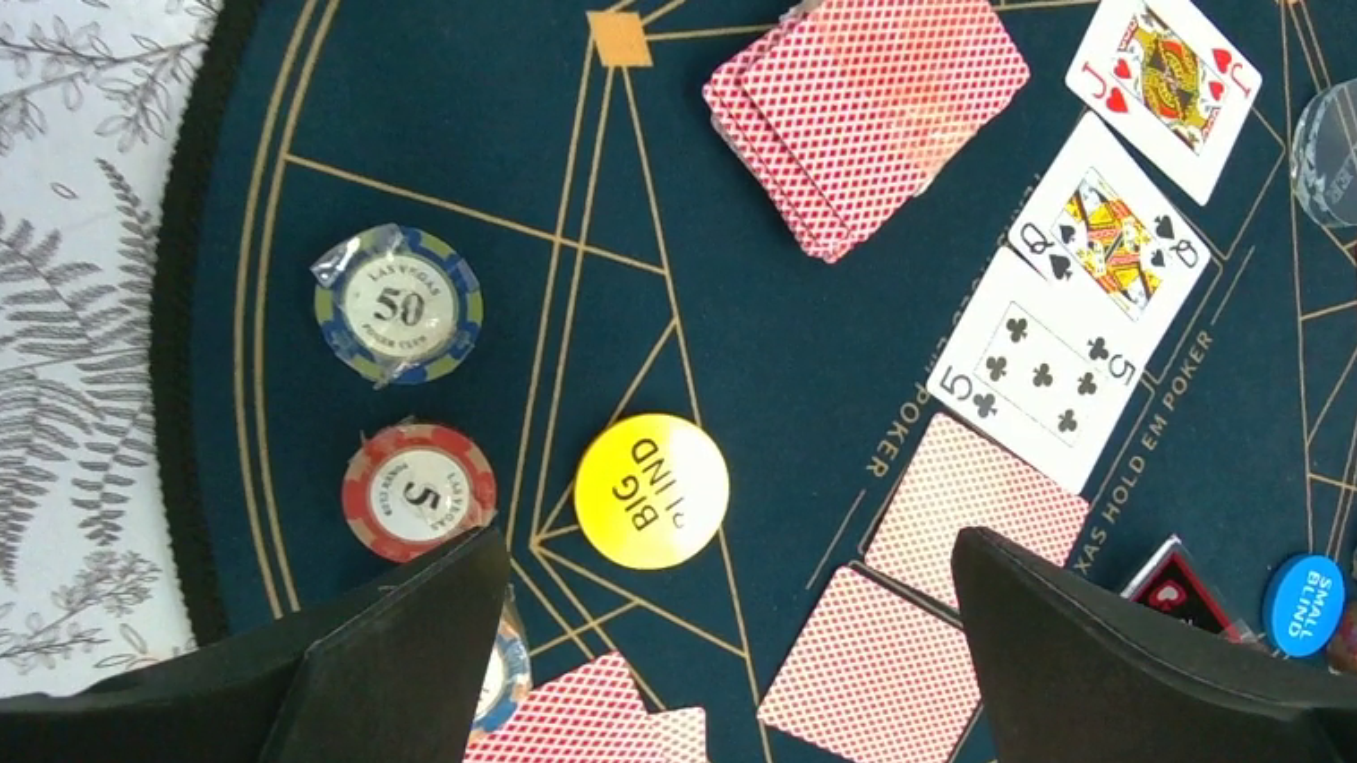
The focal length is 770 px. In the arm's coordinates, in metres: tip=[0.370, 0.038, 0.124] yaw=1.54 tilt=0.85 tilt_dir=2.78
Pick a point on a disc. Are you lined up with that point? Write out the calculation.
Disc: pixel (416, 491)
Spot straight below the gripper: (627, 473)
Offset right in the image ≈ -0.061 m
Offset up in the image ≈ -0.001 m
Image right, in the arm's axes = (cos(yaw), sin(yaw)) = (cos(1.54), sin(1.54)) = (0.031, 1.000)
Image up, in the arm's axes = (-sin(yaw), cos(yaw)) = (-1.000, 0.031)
Move = offset right × image right + offset up × image up = -0.061 × (0.031, 1.000) + (-0.001) × (-1.000, 0.031) = (-0.001, -0.061) m
Goal = tip + move = (0.370, 0.038) + (-0.001, -0.061) = (0.369, -0.023) m
Length of the move = √((-0.001)² + (-0.061)²) = 0.061 m
Lined up (within 0.02 m)? 0.061 ≥ 0.02, so no
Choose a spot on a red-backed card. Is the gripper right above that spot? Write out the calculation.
Red-backed card: pixel (870, 697)
Spot straight below the gripper: (627, 473)
Offset right in the image ≈ 0.094 m
Offset up in the image ≈ -0.089 m
Image right, in the arm's axes = (cos(yaw), sin(yaw)) = (cos(1.54), sin(1.54)) = (0.031, 1.000)
Image up, in the arm's axes = (-sin(yaw), cos(yaw)) = (-1.000, 0.031)
Move = offset right × image right + offset up × image up = 0.094 × (0.031, 1.000) + (-0.089) × (-1.000, 0.031) = (0.092, 0.091) m
Goal = tip + move = (0.370, 0.038) + (0.092, 0.091) = (0.462, 0.129) m
Length of the move = √(0.092² + 0.091²) = 0.129 m
Lined up (within 0.02 m)? 0.129 ≥ 0.02, so no
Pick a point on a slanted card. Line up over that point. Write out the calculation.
Slanted card: pixel (1166, 79)
Spot straight below the gripper: (627, 473)
Offset right in the image ≈ 0.218 m
Offset up in the image ≈ 0.151 m
Image right, in the arm's axes = (cos(yaw), sin(yaw)) = (cos(1.54), sin(1.54)) = (0.031, 1.000)
Image up, in the arm's axes = (-sin(yaw), cos(yaw)) = (-1.000, 0.031)
Move = offset right × image right + offset up × image up = 0.218 × (0.031, 1.000) + 0.151 × (-1.000, 0.031) = (-0.144, 0.223) m
Goal = tip + move = (0.370, 0.038) + (-0.144, 0.223) = (0.226, 0.261) m
Length of the move = √((-0.144)² + 0.223²) = 0.265 m
Already lined up (within 0.02 m)? 0.265 ≥ 0.02, so no
